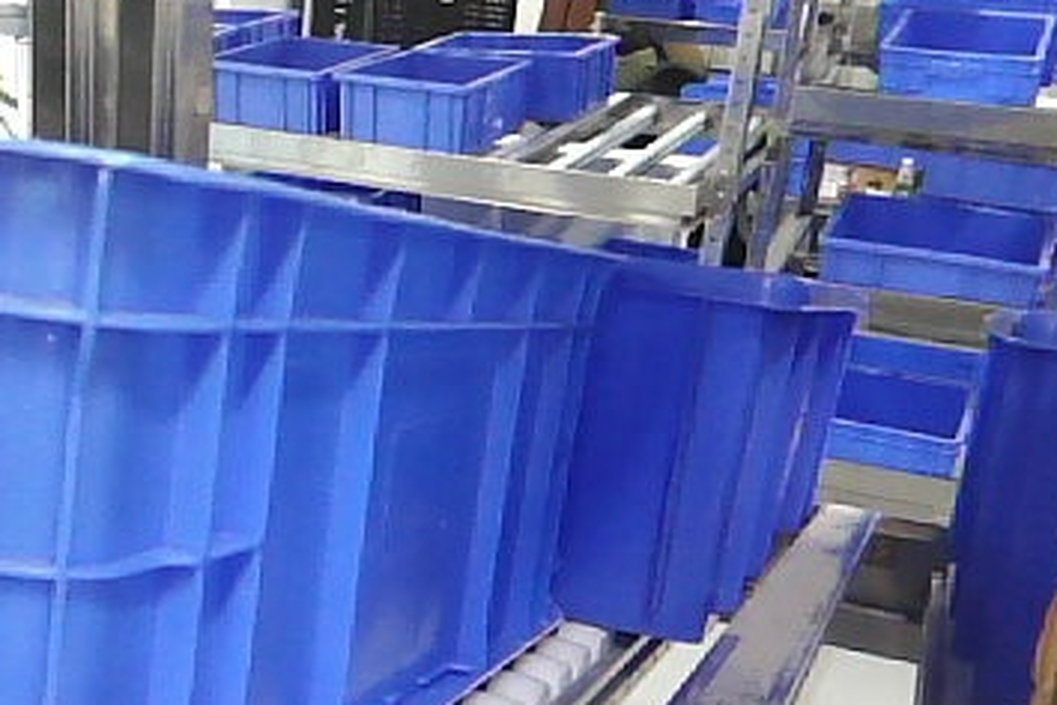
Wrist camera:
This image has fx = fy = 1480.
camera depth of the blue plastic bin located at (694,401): 26 inches
